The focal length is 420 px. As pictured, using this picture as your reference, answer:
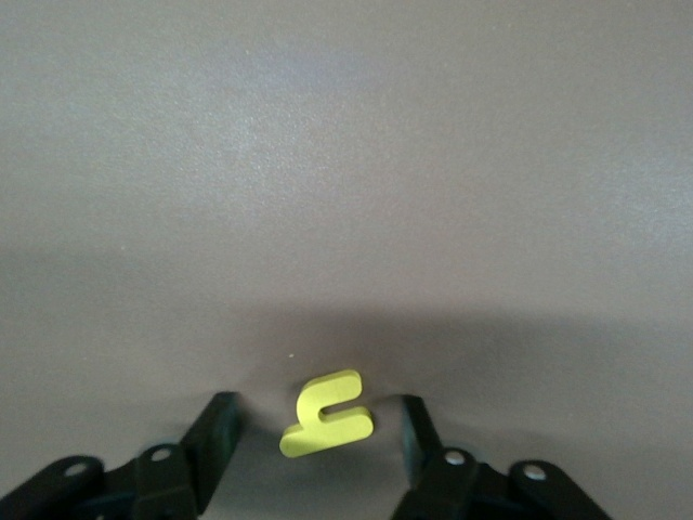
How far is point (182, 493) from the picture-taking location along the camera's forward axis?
0.306 feet

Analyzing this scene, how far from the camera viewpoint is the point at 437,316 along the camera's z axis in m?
0.152

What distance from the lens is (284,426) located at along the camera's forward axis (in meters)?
0.154

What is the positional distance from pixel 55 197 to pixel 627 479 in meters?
0.235

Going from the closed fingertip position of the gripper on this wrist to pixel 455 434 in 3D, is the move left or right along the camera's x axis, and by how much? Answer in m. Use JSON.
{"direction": "right", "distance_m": 0.050}

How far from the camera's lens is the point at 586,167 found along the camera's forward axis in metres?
0.150

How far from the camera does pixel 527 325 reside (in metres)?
0.152

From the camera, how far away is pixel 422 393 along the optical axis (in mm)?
153

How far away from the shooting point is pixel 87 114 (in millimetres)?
152

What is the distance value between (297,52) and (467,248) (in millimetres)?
93

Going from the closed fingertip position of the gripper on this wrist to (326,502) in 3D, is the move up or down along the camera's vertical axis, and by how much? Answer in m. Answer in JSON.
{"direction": "down", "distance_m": 0.030}

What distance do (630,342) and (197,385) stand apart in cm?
16.0

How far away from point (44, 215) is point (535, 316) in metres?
0.184

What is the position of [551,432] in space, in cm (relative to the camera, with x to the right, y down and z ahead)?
(7.5, 6.3, 15.3)

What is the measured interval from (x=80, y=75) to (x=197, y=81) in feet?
0.141

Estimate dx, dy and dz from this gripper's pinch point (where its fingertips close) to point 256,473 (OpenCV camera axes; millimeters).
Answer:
(-24, 19, -9)

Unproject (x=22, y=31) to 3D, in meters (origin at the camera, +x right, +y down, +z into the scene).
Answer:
(-0.119, -0.083, 0.151)

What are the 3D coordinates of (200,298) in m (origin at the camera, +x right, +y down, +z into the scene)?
(-0.054, 0.013, 0.153)

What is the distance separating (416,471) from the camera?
0.124 metres

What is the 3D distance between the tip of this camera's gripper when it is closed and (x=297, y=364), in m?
0.026

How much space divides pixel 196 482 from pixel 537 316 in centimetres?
12.4

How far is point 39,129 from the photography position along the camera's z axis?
15.2 centimetres
